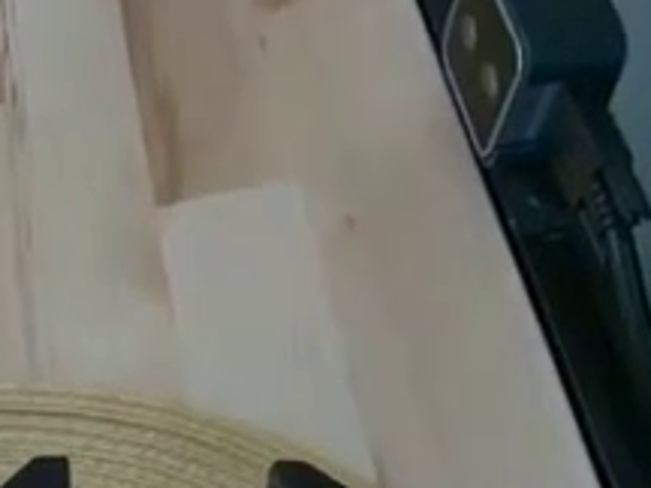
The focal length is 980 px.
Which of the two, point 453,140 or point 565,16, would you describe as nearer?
point 565,16

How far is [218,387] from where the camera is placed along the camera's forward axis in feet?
0.895

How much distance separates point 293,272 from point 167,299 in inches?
1.49

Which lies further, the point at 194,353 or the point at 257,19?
the point at 257,19

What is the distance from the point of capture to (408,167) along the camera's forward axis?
0.313 meters

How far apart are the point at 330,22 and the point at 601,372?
148 mm

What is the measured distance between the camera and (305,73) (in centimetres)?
33.4

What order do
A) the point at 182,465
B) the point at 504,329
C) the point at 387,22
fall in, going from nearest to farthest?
the point at 182,465 → the point at 504,329 → the point at 387,22

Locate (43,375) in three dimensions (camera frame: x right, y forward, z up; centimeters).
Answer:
(-8.2, 27.5, -3.8)

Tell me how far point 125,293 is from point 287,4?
12.4 centimetres

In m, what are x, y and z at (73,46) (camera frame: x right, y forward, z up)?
(-0.090, 0.345, 0.071)

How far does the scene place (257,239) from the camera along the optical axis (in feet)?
0.983

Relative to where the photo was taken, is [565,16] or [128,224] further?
[128,224]

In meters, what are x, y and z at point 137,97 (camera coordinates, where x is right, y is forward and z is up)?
(-0.064, 0.331, 0.050)

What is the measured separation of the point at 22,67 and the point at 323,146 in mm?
113

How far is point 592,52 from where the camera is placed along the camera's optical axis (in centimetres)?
26.2

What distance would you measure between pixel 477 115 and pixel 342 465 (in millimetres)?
109

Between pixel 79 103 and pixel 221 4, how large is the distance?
0.062 m

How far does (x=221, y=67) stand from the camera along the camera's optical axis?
33.7 centimetres

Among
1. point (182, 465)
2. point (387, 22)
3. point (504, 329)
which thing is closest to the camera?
point (182, 465)

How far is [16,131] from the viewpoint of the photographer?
32.5 centimetres

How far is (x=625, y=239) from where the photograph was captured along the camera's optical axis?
261 mm

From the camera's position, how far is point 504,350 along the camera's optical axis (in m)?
0.279
